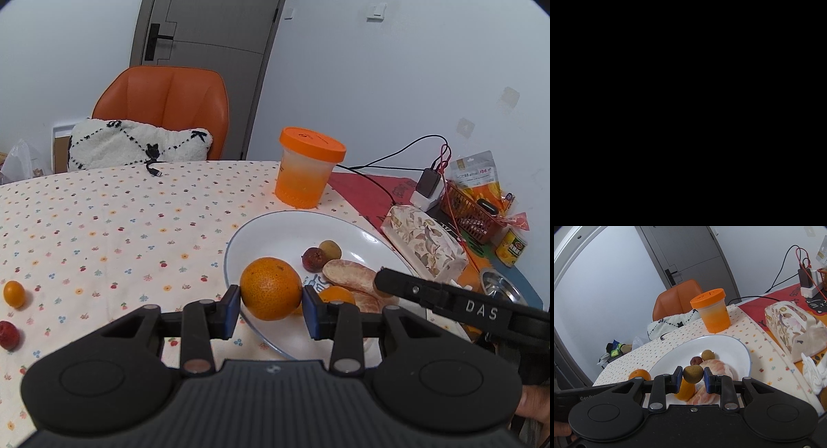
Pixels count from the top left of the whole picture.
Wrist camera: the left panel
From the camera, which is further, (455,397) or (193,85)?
(193,85)

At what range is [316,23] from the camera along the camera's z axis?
1.043 m

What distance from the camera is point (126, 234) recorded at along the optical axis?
0.262 metres

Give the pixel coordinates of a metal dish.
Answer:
(502, 290)

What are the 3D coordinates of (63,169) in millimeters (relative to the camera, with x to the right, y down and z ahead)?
(-1259, -371, 1122)

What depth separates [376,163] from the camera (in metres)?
0.937

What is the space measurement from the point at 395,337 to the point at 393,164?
0.949 meters

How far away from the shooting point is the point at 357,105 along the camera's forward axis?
96.2 centimetres

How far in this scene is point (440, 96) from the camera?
0.638m

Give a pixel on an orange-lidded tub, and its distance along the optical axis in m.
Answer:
[305, 169], 0.363 m

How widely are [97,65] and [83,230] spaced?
4.696 feet

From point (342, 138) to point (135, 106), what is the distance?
2.821 feet

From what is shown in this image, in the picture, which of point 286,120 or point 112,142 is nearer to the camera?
point 112,142

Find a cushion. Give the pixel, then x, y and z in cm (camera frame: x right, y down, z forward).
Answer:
(138,144), at (-40.0, -25.2, 65.5)

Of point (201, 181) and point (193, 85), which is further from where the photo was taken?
point (193, 85)

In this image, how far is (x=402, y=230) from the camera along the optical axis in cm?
36.6

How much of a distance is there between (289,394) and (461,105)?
91.6cm

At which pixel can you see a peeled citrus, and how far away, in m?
(351,275), 0.254 m

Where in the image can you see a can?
[511, 248]

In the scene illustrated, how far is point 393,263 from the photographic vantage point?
0.280 meters

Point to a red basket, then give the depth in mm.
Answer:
(471,210), 528 mm

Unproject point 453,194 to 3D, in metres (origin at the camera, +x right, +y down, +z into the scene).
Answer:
(0.499, -0.101, 0.580)

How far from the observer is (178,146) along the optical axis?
0.691m
